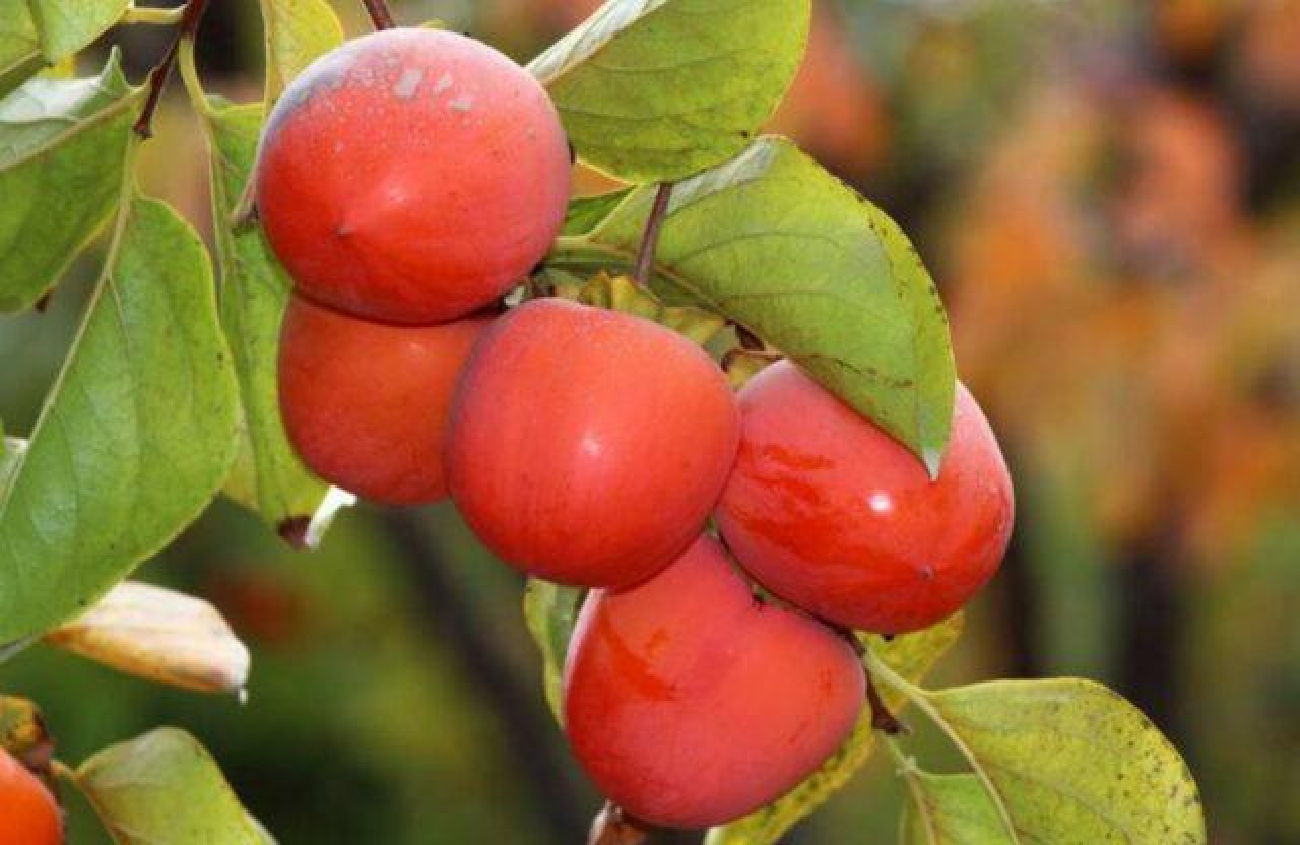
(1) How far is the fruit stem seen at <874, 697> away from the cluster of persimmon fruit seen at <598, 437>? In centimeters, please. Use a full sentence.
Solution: Between the fruit stem seen at <874, 697> and the cluster of persimmon fruit seen at <598, 437>, the distance is 14.6 centimeters.
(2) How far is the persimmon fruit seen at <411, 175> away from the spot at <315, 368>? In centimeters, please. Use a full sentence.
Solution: Between the persimmon fruit seen at <411, 175> and the spot at <315, 368>, the distance is 7.9 centimeters.
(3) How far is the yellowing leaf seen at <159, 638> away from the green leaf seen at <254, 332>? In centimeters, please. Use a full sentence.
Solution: Between the yellowing leaf seen at <159, 638> and the green leaf seen at <254, 332>, the distance is 12.0 centimeters.
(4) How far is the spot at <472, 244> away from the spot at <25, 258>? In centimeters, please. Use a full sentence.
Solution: Between the spot at <472, 244> and the spot at <25, 258>, the distance is 13.4 centimeters.
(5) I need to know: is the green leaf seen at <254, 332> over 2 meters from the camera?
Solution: No.
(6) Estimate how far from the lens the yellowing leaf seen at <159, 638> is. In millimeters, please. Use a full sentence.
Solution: From where the picture was taken, the yellowing leaf seen at <159, 638> is about 881 millimeters away.
